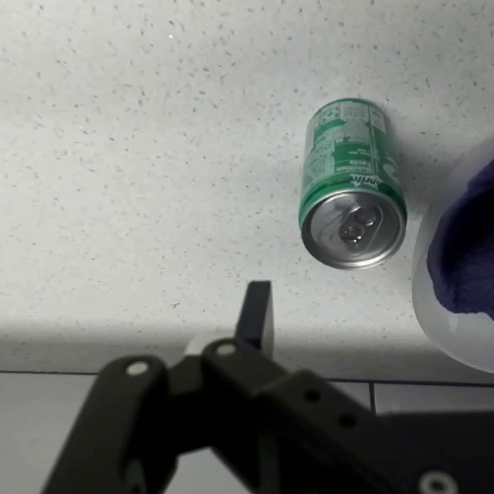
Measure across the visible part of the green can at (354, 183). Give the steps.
Physical size: about 5.0 cm
Edges: (302, 183), (399, 183)
Size in the image = 399 - 302 = 97 px
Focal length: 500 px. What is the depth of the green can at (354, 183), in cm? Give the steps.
Depth = focal length * physical size / size in the image = 500 * 5.0 / 97 = 25.8 cm
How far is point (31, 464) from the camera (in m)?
0.454
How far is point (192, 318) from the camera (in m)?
0.455
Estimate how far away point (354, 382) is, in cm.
50.6
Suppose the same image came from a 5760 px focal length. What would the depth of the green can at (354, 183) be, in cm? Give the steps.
Depth = focal length * physical size / size in the image = 5760 * 5.0 / 97 = 296.9 cm
